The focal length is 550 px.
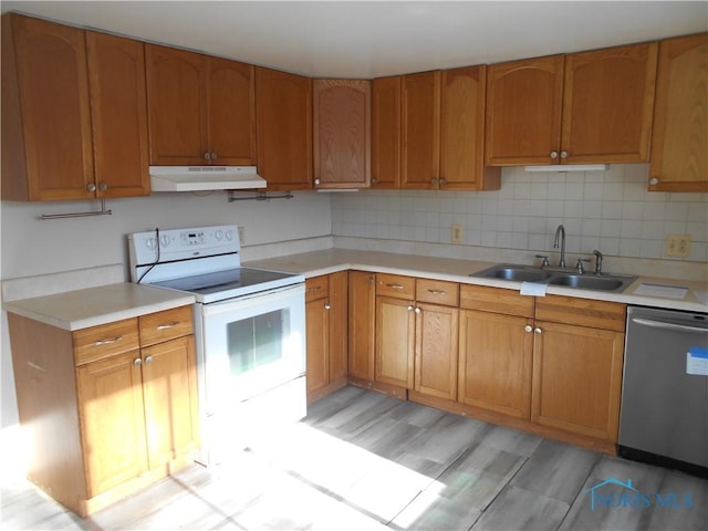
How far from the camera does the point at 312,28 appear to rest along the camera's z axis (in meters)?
2.55

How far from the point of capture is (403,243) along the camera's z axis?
4.10 m

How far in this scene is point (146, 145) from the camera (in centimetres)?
281

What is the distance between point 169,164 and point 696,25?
262 cm

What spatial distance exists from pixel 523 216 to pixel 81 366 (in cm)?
265

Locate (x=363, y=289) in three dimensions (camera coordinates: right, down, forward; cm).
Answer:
(6, 16, 368)

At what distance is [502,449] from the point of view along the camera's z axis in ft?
9.75

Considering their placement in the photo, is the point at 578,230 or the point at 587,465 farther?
the point at 578,230

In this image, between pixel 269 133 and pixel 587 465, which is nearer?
pixel 587 465

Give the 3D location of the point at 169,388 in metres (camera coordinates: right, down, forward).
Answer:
(-0.88, 0.59, 2.66)

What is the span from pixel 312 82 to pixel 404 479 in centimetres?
253

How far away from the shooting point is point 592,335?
2.84m

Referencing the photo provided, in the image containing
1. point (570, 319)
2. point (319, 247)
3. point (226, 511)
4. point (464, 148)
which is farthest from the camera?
point (319, 247)

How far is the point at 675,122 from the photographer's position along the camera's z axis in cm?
274

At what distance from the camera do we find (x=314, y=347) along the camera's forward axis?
11.6 ft

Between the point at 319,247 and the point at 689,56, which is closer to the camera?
the point at 689,56

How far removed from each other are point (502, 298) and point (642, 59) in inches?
55.2

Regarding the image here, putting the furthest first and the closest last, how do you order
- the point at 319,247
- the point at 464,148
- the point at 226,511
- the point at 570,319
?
the point at 319,247, the point at 464,148, the point at 570,319, the point at 226,511

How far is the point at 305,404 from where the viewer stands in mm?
3369

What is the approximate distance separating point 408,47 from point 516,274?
1528 mm

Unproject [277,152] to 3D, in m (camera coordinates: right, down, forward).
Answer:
(-0.49, -0.72, 3.53)

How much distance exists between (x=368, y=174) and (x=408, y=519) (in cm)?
226

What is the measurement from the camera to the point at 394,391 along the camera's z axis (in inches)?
144
